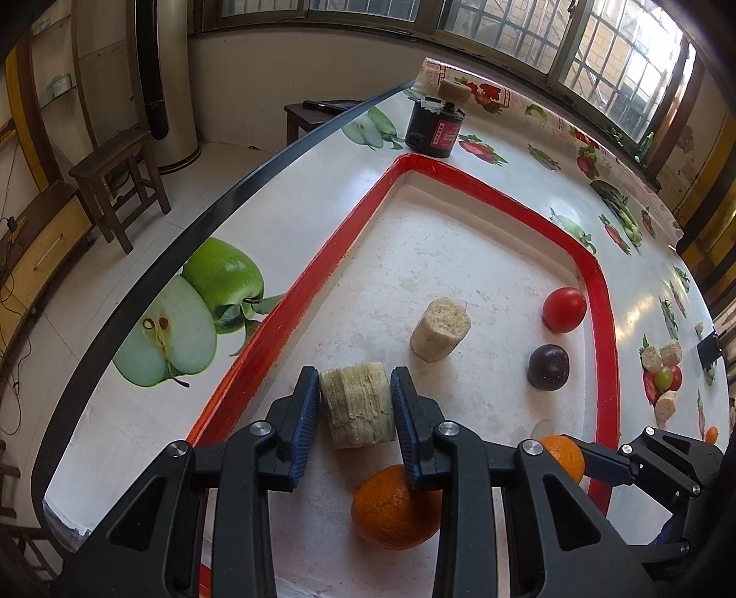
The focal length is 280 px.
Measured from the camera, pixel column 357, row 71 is 102.4 centimetres away.
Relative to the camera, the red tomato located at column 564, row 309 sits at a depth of 15.0 centimetres.
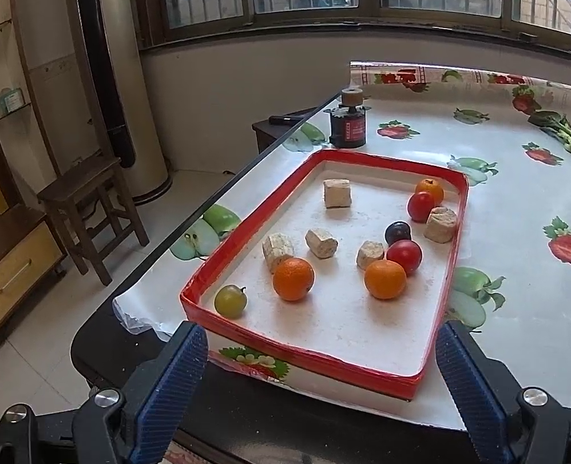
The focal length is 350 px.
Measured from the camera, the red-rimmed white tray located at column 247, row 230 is 36.1 centimetres away.
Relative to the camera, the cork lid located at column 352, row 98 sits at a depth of 50.4 centimetres.
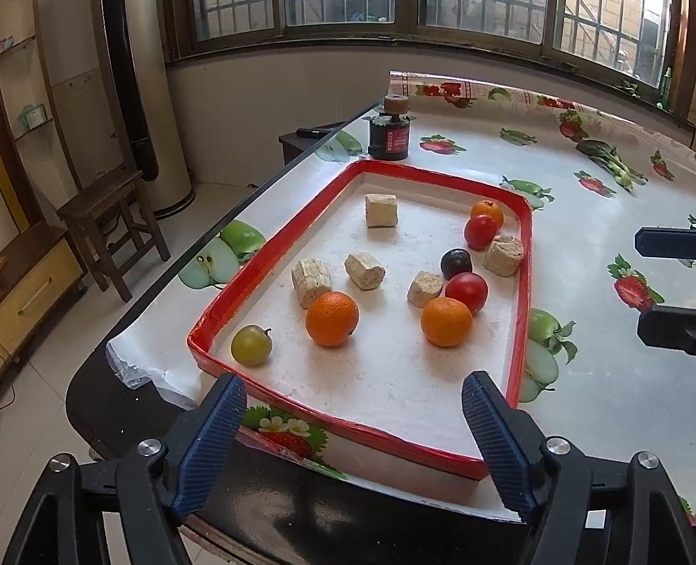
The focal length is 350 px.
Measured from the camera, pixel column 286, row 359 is 22.8 centimetres away.
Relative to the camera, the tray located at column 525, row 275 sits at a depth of 25.4 centimetres.
